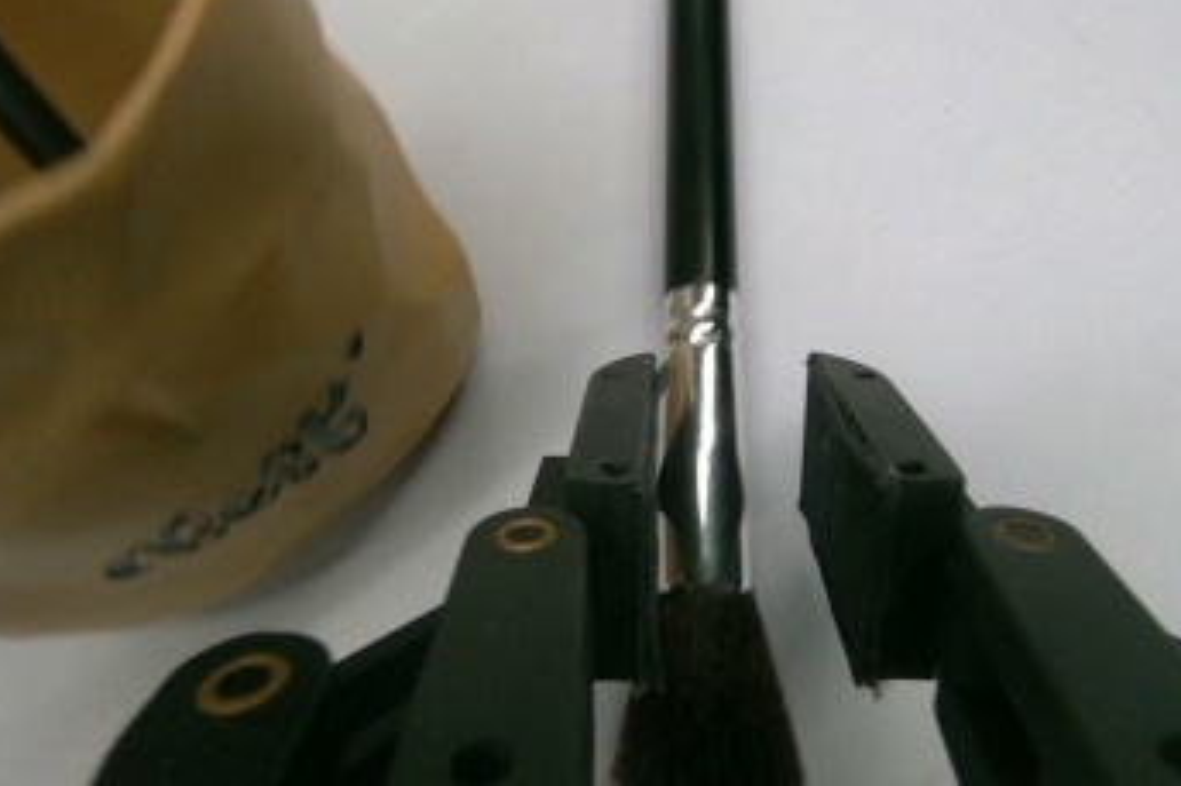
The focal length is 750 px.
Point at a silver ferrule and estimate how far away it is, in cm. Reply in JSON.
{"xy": [702, 499], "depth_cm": 9.2}
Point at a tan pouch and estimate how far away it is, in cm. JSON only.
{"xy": [204, 307], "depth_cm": 6.4}
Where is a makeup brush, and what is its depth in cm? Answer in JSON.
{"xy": [708, 725], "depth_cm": 7.5}
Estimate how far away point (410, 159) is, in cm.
13.7
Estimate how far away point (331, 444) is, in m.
0.093
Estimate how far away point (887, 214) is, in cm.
13.2
